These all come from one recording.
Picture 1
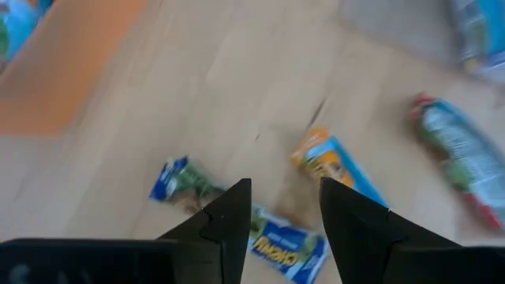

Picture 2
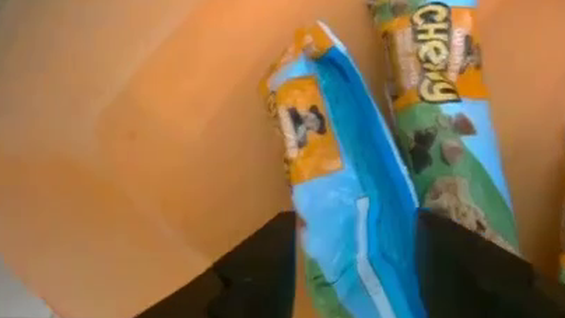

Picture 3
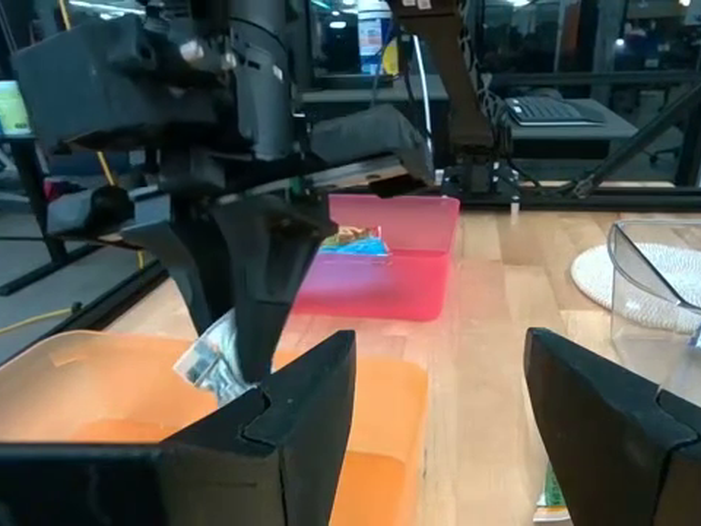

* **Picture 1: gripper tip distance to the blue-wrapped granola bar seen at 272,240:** 8 centimeters
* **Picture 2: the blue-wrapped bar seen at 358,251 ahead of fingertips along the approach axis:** 1 centimeter
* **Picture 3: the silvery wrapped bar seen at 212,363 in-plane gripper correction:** left: 9 centimeters; down: 5 centimeters
